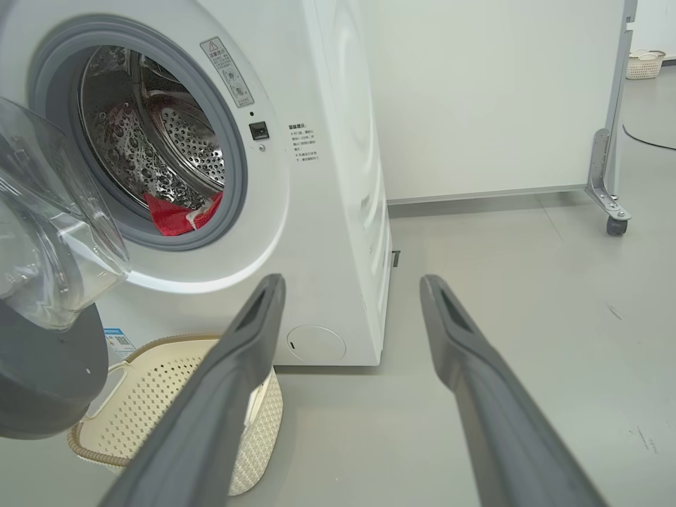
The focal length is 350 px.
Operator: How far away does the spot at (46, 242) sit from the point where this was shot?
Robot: It's about 13.2 in away.
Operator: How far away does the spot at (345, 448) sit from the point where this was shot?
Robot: It's about 21.8 in away.
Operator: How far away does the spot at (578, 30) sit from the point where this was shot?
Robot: It's about 32.2 in away.
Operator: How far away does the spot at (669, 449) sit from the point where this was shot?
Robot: It's about 18.0 in away.
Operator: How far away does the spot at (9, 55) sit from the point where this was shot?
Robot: It's about 18.2 in away.
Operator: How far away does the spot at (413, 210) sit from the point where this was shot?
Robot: It's about 49.3 in away.
